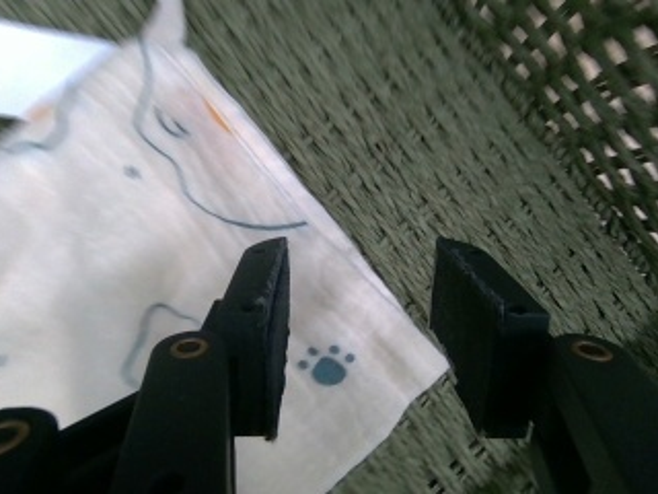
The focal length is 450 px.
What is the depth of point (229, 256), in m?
0.153
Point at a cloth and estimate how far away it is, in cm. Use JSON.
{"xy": [79, 241], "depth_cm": 14.1}
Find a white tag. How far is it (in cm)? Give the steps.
Position in the image: (23, 58)
Opposite edges: (21, 117), (39, 28)
Span in the image = √((39 − 21)² + (117 − 28)²) = 91 px
Real span ≈ 3.1 cm
Distance = focal length × real span ÷ span in the image = 450 × 3.1 ÷ 91 = 15.3 cm
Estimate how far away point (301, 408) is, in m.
0.150
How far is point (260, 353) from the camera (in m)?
0.074
